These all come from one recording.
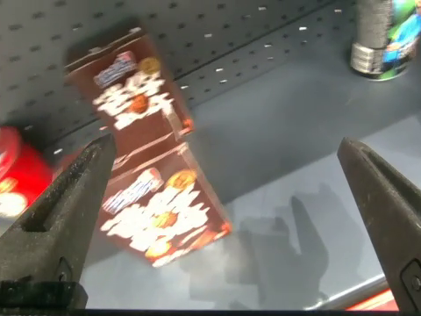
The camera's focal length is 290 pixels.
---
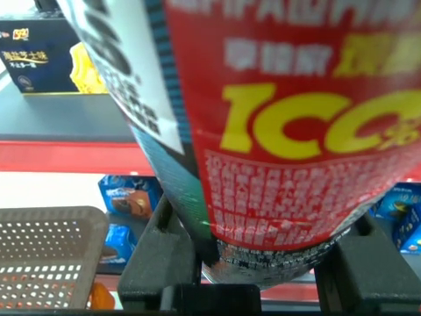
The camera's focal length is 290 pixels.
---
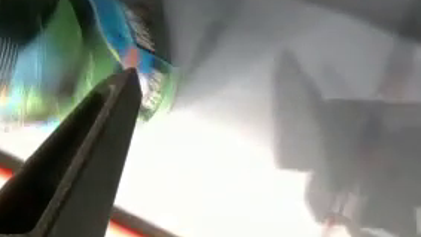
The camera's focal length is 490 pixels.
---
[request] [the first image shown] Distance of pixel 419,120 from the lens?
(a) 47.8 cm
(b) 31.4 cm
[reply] (b)
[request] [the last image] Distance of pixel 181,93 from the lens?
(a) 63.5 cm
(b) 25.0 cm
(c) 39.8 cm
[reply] (b)
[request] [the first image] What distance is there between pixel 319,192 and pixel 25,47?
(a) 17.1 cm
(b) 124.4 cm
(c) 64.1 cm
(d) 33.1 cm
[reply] (d)
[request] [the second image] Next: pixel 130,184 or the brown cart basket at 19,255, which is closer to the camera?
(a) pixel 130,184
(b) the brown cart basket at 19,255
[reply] (b)
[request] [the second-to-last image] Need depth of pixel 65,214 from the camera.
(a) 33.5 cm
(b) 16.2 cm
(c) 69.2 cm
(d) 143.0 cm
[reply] (a)
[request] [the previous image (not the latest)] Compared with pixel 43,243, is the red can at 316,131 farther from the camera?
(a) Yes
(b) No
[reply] (b)
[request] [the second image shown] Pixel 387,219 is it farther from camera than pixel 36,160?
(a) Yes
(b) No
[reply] (a)
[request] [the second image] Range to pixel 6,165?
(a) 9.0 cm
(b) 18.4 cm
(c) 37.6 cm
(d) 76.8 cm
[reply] (c)
